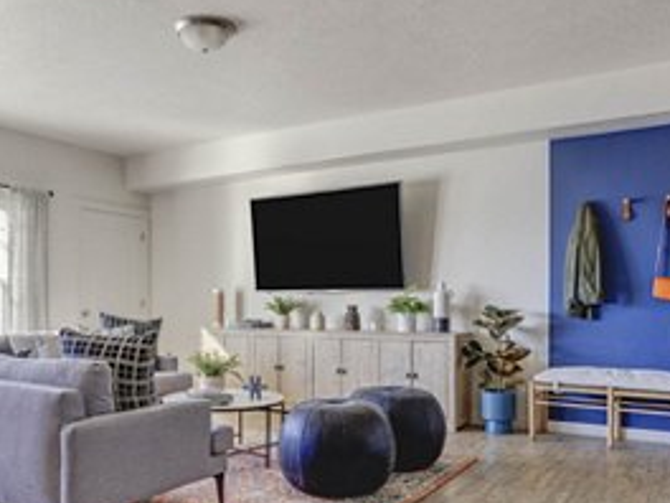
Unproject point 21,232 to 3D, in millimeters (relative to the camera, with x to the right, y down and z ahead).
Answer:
(-2891, -166, 5767)

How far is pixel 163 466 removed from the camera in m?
2.80

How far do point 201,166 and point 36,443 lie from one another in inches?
175

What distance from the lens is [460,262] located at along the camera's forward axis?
5781mm

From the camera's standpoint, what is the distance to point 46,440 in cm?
243

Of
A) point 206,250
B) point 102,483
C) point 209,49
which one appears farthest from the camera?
point 206,250

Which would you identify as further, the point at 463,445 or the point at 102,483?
the point at 463,445

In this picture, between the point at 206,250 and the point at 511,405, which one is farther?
the point at 206,250

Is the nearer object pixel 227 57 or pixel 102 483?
pixel 102 483

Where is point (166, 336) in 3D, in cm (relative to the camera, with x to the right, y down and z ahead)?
(-192, 97, 714)

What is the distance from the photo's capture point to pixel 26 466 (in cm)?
247

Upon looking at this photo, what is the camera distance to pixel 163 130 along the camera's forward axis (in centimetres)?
605

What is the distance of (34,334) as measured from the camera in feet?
18.2

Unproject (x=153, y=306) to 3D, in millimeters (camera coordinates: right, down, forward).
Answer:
(-2106, 642, 7289)

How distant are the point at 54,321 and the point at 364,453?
12.8ft

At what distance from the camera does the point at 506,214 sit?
5.63 m

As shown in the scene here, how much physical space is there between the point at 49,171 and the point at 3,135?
0.54 metres

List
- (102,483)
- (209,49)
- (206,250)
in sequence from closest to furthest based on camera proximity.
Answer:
(102,483) < (209,49) < (206,250)

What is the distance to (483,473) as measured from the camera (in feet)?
13.1

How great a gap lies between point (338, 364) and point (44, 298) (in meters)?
2.83

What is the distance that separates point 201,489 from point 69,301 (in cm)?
345

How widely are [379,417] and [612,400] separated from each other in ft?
6.93

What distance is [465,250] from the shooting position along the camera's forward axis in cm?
577
